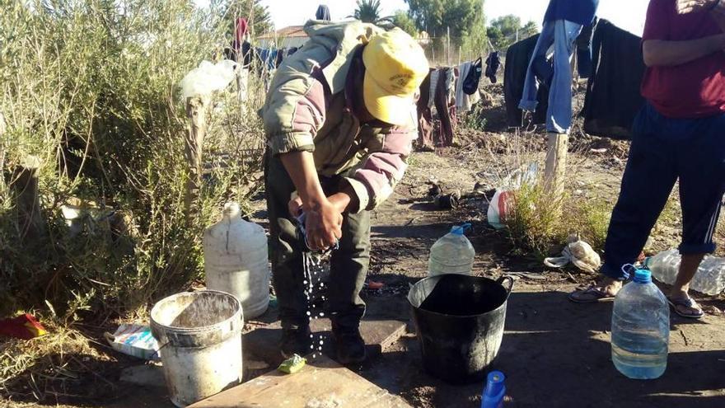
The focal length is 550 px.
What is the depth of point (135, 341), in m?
3.10
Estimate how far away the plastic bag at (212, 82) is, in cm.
345.9
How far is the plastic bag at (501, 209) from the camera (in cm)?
520.3
